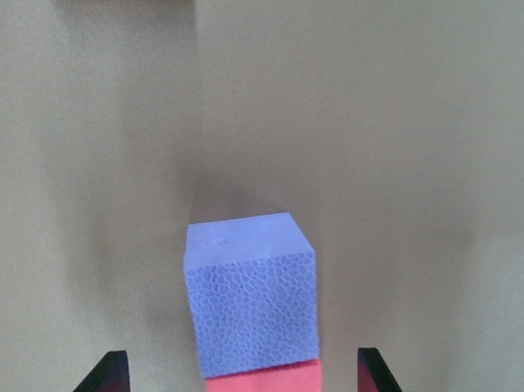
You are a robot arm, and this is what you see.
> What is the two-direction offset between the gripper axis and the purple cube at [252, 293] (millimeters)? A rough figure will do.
Right by 4 millimetres, up by 25 millimetres
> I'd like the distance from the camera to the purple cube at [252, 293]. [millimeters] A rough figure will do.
168 millimetres
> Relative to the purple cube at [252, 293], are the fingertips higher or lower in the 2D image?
Lower
